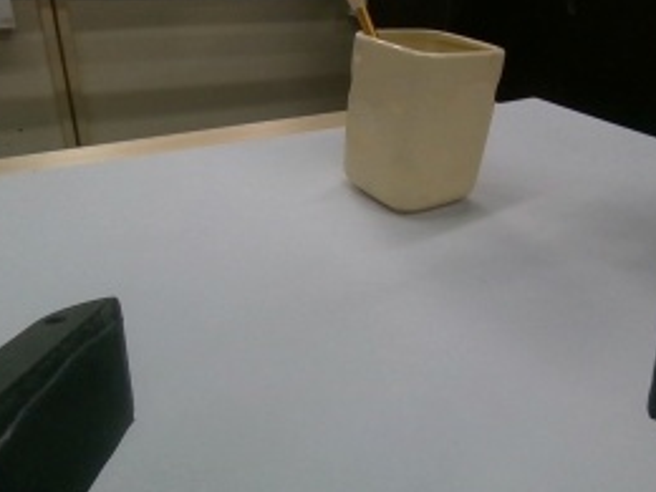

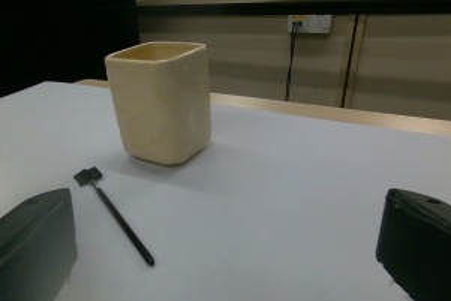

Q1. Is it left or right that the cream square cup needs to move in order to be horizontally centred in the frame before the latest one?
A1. left

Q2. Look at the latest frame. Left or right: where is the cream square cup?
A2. left

